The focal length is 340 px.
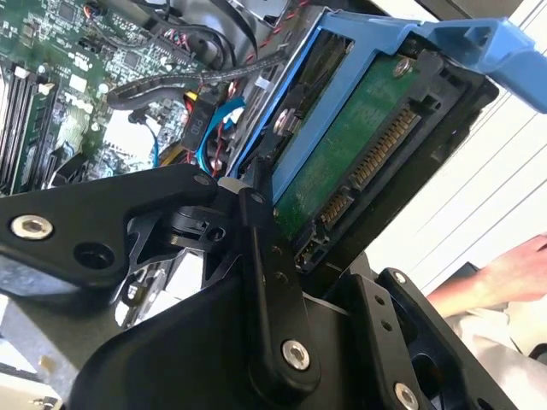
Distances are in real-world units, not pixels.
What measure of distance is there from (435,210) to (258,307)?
38.8 centimetres

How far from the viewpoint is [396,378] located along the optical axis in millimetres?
74

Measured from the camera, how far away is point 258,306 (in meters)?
0.074

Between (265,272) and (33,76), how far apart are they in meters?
0.326

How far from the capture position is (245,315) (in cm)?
7.6

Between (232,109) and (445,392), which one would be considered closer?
(445,392)

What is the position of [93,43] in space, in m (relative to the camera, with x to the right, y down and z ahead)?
(-0.160, -0.143, 0.299)

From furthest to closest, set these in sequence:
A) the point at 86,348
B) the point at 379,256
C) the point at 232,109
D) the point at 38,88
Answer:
1. the point at 379,256
2. the point at 38,88
3. the point at 232,109
4. the point at 86,348

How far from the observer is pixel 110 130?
0.335 metres

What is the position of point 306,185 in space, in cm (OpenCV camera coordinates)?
(1.3, -0.7, 12.7)

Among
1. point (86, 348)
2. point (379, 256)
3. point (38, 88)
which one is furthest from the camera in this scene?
point (379, 256)

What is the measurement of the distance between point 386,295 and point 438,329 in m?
0.018

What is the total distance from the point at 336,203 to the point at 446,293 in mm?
599

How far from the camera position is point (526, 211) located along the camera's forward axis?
1.353ft

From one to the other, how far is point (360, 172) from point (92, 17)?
300mm

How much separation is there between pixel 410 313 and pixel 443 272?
40.5 cm

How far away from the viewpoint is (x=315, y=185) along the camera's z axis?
122 mm

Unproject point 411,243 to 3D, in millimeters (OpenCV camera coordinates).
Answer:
(178, 51, 431)

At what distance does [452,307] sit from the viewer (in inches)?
24.39

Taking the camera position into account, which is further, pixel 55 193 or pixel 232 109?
pixel 232 109

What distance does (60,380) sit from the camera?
59mm

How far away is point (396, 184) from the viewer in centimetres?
9.8

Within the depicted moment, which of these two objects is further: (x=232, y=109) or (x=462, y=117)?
(x=232, y=109)
